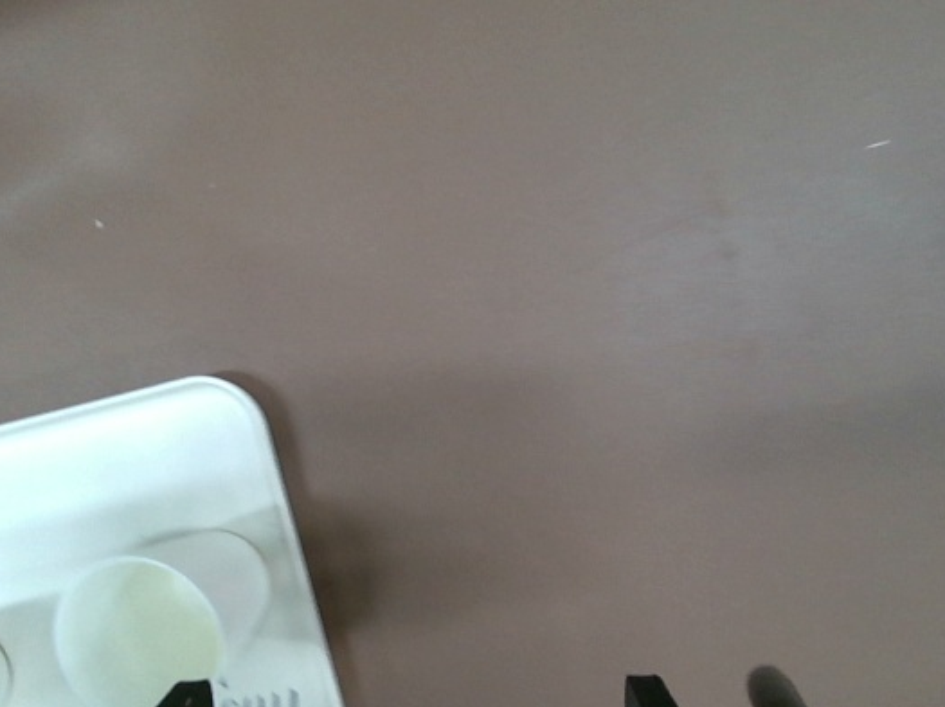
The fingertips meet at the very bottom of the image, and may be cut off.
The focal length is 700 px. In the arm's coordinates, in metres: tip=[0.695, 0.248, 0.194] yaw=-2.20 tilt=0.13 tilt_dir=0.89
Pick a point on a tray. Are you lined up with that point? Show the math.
Tray: pixel (11, 517)
Going straight down, the gripper lands at: (488, 508)
Error right in the picture ≈ -0.262 m
Error up in the picture ≈ -0.006 m
Picture right, in the arm's axes = (cos(yaw), sin(yaw)) = (cos(-2.20), sin(-2.20)) = (-0.589, -0.808)
Picture up, in the arm's axes = (-sin(yaw), cos(yaw)) = (0.808, -0.589)
Move = error right · picture right + error up · picture up = -0.262 · (-0.589, -0.808) + (-0.006) · (0.808, -0.589) = (0.149, 0.215) m
Goal = tip + move = (0.695, 0.248) + (0.149, 0.215) = (0.844, 0.463) m
Length of the move = √(0.149² + 0.215²) = 0.262 m
Lined up (within 0.02 m)? 0.262 ≥ 0.02, so no
